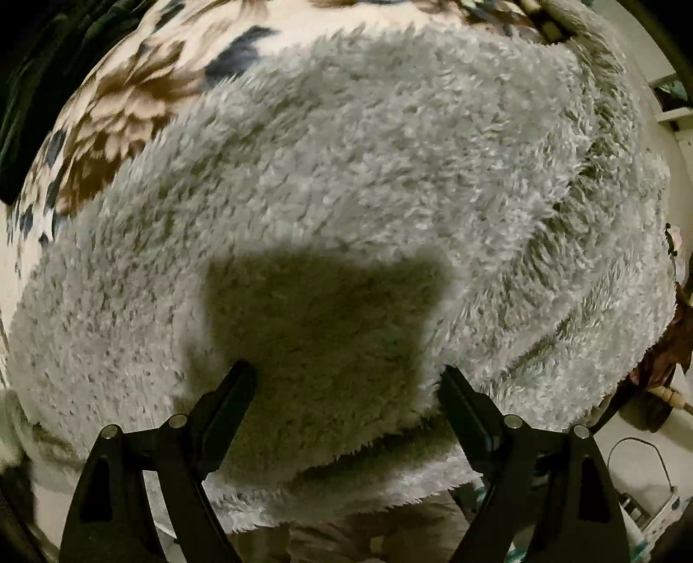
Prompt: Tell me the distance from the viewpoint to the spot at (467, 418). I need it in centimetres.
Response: Roughly 7.5 cm

